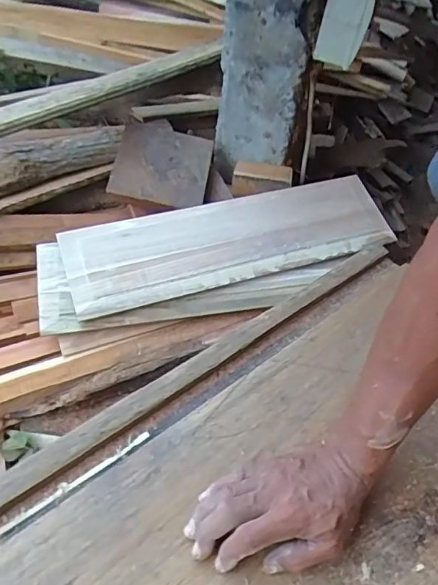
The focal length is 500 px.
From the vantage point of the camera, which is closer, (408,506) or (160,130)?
(408,506)

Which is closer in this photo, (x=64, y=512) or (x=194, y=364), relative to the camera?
(x=64, y=512)

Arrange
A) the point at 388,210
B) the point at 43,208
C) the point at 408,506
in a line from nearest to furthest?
the point at 408,506 < the point at 43,208 < the point at 388,210

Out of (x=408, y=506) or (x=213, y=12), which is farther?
(x=213, y=12)

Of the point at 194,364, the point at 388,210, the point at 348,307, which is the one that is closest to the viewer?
the point at 194,364

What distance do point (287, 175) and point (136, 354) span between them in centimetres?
48.4

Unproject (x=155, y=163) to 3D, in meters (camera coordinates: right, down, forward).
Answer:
(-0.122, -0.250, 0.974)

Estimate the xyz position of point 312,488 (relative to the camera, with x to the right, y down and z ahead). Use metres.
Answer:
(0.082, 0.170, 0.429)

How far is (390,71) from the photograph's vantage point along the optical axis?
1.374 m

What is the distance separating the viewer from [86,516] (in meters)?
0.452

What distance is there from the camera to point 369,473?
1.437ft

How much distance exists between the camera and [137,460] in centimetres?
48.7

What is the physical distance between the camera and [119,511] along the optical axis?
1.498 feet

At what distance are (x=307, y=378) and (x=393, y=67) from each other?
3.773 feet

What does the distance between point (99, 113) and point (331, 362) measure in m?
0.875

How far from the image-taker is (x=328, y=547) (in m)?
0.418

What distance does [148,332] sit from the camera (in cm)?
82.2

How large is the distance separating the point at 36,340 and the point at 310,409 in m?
0.483

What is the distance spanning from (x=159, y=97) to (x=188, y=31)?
334 mm

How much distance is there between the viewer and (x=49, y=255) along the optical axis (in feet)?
2.828

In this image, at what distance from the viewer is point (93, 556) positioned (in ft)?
1.412

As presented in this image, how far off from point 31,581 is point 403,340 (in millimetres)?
368

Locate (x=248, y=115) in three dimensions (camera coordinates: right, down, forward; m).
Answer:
(0.059, -0.351, 0.998)
